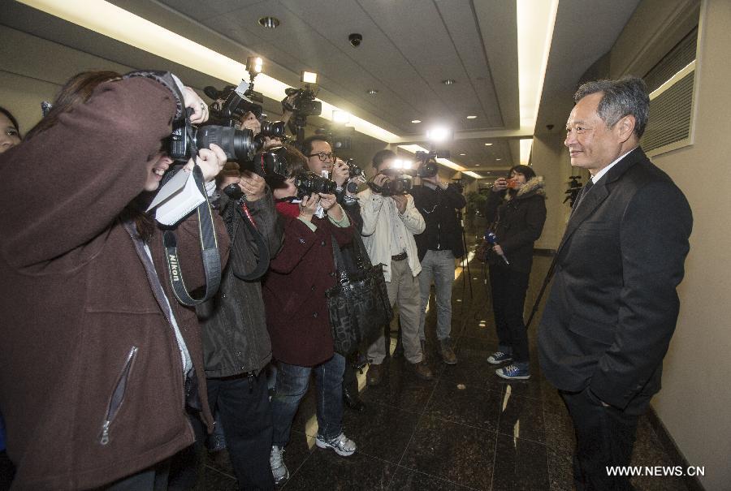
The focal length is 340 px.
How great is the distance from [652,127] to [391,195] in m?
2.09

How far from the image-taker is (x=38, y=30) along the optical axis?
3.21 meters

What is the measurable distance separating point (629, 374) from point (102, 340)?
1494 millimetres

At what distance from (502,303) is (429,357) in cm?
83

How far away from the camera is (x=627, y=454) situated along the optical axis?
1.27m

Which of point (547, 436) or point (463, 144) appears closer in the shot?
point (547, 436)

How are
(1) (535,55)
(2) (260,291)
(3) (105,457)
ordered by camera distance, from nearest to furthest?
(3) (105,457) < (2) (260,291) < (1) (535,55)

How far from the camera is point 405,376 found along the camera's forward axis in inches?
109

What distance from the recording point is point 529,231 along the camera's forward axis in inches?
105

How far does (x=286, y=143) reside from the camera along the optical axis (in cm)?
184

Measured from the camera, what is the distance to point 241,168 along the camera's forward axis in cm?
140

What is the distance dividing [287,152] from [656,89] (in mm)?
2896

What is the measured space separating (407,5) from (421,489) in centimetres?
363

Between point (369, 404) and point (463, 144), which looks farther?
point (463, 144)

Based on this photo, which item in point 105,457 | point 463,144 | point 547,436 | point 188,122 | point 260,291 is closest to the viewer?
point 105,457

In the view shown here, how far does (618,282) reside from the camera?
1200mm

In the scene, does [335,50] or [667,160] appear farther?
[335,50]

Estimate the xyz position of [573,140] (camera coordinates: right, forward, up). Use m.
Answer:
(0.87, 1.40, 0.44)

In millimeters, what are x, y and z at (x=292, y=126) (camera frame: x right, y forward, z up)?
(-515, 2379, 846)

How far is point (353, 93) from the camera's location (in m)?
5.64

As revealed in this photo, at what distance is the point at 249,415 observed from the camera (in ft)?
4.73

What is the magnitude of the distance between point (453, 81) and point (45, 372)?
5.46m

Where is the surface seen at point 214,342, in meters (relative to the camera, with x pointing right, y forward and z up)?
(-0.60, 1.34, -0.39)
